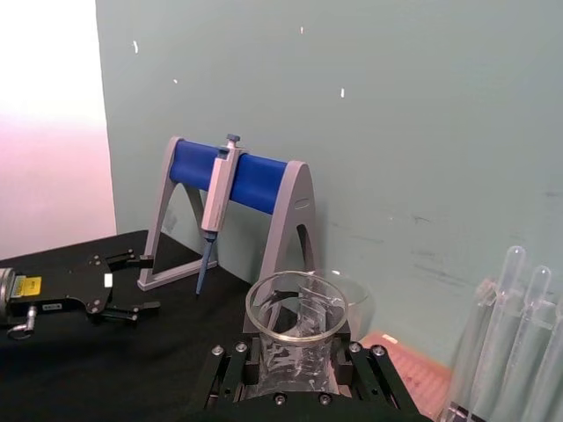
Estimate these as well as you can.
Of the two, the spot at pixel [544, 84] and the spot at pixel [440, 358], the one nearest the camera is the spot at pixel [544, 84].
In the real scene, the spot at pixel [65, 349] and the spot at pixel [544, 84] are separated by 62.7 cm, point to point.
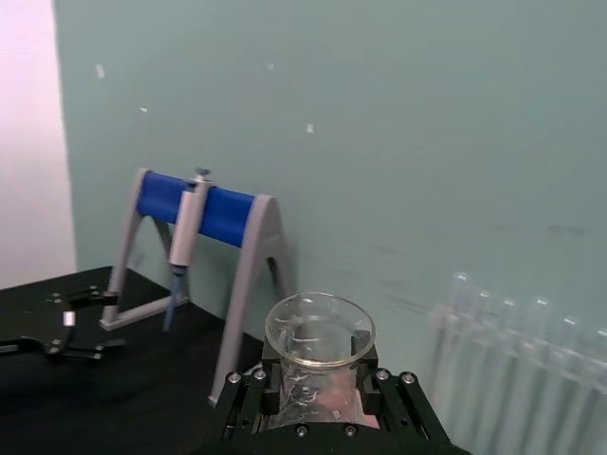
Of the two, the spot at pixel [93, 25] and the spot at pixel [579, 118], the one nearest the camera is the spot at pixel [579, 118].
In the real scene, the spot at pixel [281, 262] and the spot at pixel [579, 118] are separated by 35.5 cm, point to point.
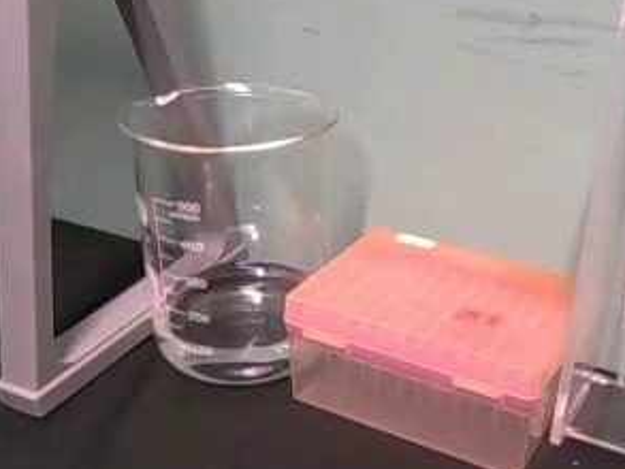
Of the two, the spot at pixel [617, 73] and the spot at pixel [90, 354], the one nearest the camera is the spot at pixel [617, 73].
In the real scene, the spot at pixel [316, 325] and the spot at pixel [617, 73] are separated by 15.5 cm, point to point.
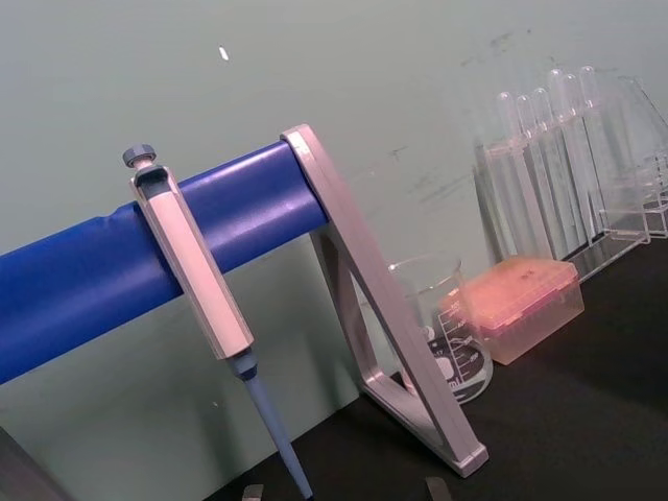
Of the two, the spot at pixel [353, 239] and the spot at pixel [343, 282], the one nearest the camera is the spot at pixel [353, 239].
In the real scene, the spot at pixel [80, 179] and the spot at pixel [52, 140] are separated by 4.1 cm, point to point.
